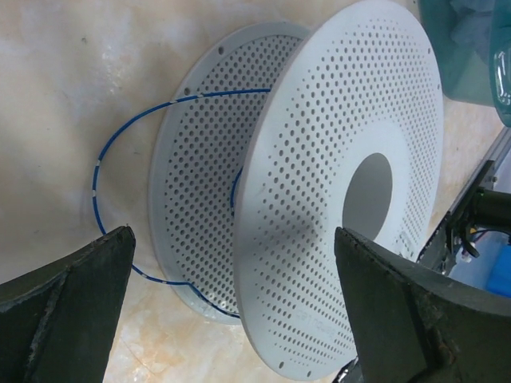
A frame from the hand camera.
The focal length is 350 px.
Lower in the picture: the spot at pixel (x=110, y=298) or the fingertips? the spot at pixel (x=110, y=298)
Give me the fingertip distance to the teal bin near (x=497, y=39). approximately 278 millimetres
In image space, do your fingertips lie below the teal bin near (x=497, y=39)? yes
